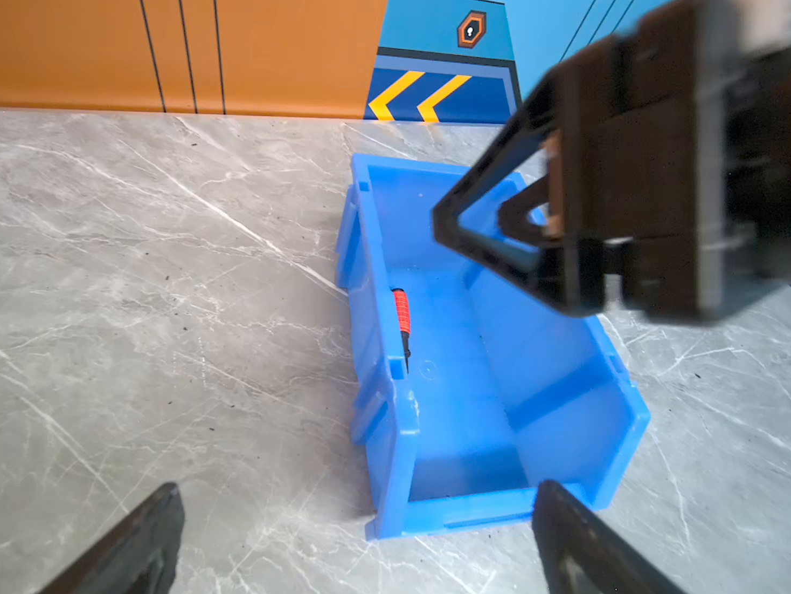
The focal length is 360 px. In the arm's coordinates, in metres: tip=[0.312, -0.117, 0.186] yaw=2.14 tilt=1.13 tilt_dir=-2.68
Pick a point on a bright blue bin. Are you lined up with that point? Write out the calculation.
Bright blue bin: at (515, 405)
Where the gripper would land if it went straight down: (301, 558)
Offset right in the picture: about 0.166 m
Offset up in the picture: about 0.097 m
Picture right, in the arm's axes = (cos(yaw), sin(yaw)) = (cos(2.14), sin(2.14)) = (-0.539, 0.842)
Picture up, in the arm's axes = (-sin(yaw), cos(yaw)) = (-0.842, -0.539)
Move = offset right * picture right + offset up * picture up = 0.166 * (-0.539, 0.842) + 0.097 * (-0.842, -0.539) = (-0.171, 0.087) m
Goal = tip + move = (0.312, -0.117) + (-0.171, 0.087) = (0.141, -0.030) m
Distance to move = sqrt((-0.171)^2 + 0.087^2) = 0.192 m
Lined up (within 0.02 m)? 0.192 >= 0.02, so no
